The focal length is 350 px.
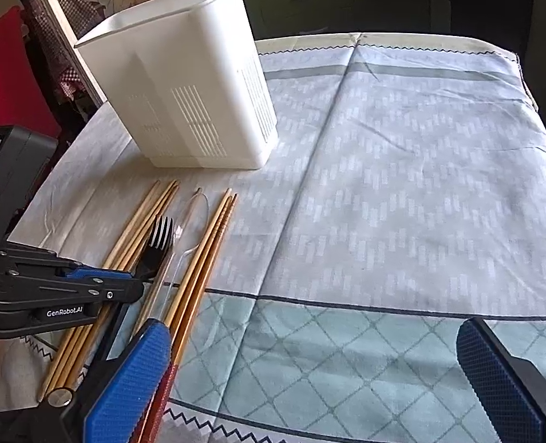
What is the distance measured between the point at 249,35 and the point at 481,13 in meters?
1.239

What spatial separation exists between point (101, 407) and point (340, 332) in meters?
0.167

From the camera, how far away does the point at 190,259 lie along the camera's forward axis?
0.278m

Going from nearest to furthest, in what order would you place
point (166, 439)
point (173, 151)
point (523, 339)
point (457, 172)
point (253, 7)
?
point (523, 339)
point (166, 439)
point (457, 172)
point (173, 151)
point (253, 7)

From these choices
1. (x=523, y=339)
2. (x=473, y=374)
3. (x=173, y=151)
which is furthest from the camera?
(x=173, y=151)

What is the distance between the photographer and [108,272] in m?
0.246

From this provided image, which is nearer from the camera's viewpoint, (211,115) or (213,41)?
(213,41)

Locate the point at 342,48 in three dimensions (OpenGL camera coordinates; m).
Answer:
(0.088, 0.230, -0.423)

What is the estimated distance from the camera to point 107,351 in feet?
0.803

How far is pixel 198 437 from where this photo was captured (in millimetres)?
191

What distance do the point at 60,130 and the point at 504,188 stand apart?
5.005ft

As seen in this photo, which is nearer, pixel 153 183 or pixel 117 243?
pixel 117 243

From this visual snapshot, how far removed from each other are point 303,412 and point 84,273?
0.575ft

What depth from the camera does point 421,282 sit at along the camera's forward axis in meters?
0.214

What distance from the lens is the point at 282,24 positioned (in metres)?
1.645

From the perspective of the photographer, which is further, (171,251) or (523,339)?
(171,251)

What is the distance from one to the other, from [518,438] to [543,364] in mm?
147

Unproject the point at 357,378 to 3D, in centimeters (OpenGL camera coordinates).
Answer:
(4.8, -9.3, -19.0)

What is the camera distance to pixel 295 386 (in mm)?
197

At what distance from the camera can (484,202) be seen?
0.775 feet

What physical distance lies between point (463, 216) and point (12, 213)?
0.951ft

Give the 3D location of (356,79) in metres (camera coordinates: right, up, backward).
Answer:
(0.091, 0.160, -0.366)

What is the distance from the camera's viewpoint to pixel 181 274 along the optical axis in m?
0.271
